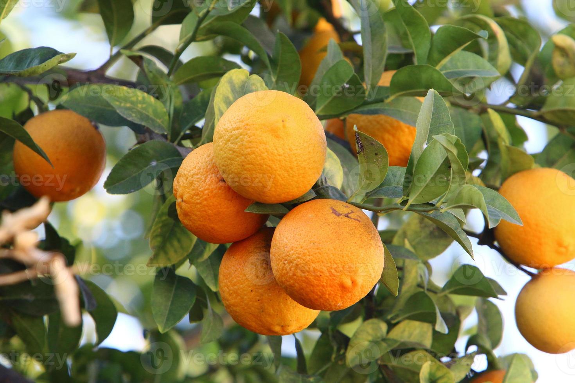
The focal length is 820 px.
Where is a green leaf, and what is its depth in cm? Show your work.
Pixel: (426, 130)
Endpoints: (403, 194), (440, 96)
Apparent span = sqrt((440 - 403)**2 + (194 - 96)**2) = 105 px
True span ~ 7.1 cm
Depth = focal length * true span / apparent span = 820 * 7.1 / 105 = 55.4 cm
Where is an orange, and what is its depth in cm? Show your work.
Pixel: (327, 254)
Endpoints: (279, 224), (374, 284)
Apparent span = sqrt((374 - 279)**2 + (284 - 224)**2) = 112 px
True span ~ 7.2 cm
Depth = focal length * true span / apparent span = 820 * 7.2 / 112 = 52.7 cm
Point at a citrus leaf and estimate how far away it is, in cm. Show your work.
Pixel: (142, 167)
Endpoints: (104, 187), (177, 149)
Apparent span = sqrt((177 - 104)**2 + (187 - 149)**2) = 82 px
True span ~ 6.4 cm
Depth = focal length * true span / apparent span = 820 * 6.4 / 82 = 64.0 cm
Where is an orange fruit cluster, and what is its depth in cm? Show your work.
Pixel: (301, 238)
Endpoints: (230, 106), (315, 317)
Apparent span = sqrt((315 - 230)**2 + (317 - 106)**2) = 227 px
True span ~ 14.9 cm
Depth = focal length * true span / apparent span = 820 * 14.9 / 227 = 53.8 cm
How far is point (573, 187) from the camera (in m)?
0.710
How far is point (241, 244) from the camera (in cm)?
58.0
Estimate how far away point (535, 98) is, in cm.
81.9
